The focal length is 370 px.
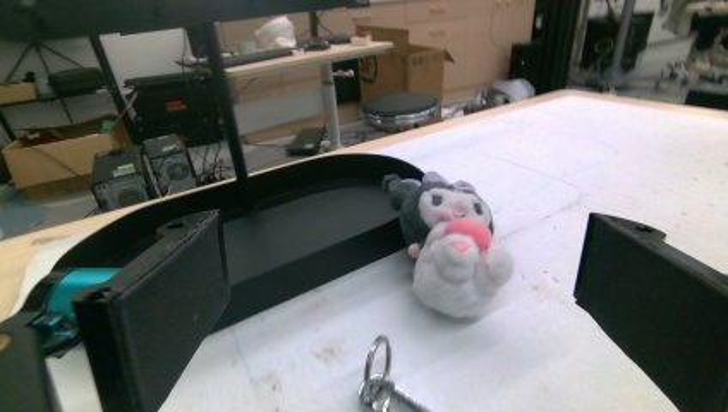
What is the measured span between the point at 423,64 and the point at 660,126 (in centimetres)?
188.2

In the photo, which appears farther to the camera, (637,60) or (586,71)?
(637,60)

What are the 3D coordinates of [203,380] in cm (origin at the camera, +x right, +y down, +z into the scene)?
(-8.8, 9.5, 20.3)

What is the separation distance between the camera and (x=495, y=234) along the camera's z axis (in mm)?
306

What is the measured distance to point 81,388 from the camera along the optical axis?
20.3 cm

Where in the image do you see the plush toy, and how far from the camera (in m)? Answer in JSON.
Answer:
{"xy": [450, 246], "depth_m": 0.204}

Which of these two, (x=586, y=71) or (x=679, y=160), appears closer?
(x=679, y=160)

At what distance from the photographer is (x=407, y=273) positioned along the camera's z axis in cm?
27.0

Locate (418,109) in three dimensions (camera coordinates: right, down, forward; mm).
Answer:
(200, -361, 1386)

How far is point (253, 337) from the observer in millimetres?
228

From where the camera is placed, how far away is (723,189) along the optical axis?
0.341m

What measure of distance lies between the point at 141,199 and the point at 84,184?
1.054 metres

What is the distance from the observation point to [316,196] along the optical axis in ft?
1.257

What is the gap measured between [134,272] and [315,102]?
6.643ft

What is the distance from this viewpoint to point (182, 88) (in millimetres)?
2446

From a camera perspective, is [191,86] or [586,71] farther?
[586,71]

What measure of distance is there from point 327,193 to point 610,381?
0.278m

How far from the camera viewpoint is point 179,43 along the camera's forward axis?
261.9 cm
